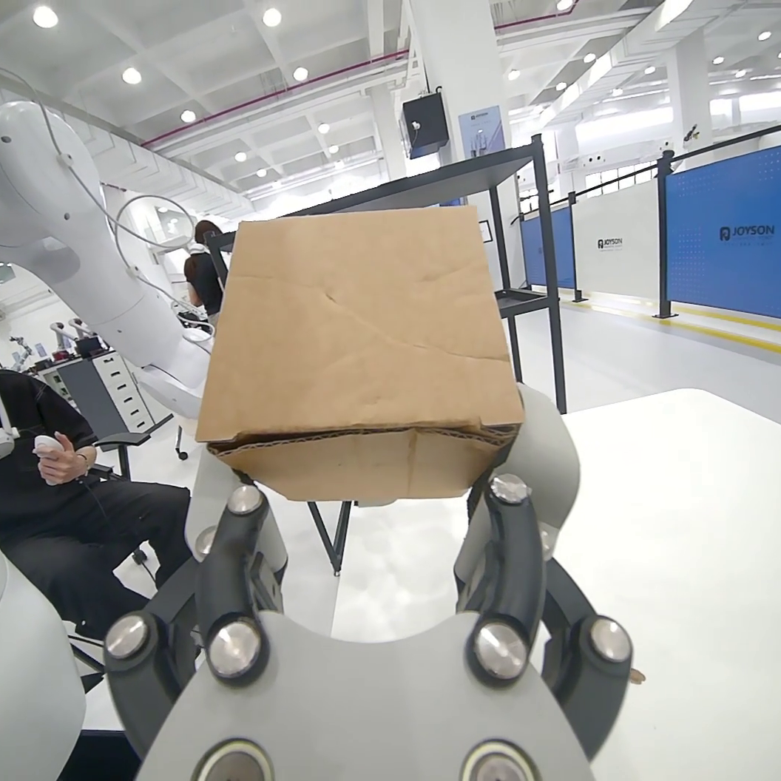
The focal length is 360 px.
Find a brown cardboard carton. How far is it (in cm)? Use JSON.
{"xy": [362, 373], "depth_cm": 8.8}
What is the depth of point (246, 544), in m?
0.08
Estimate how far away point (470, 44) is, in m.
3.17
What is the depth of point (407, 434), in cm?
8.4
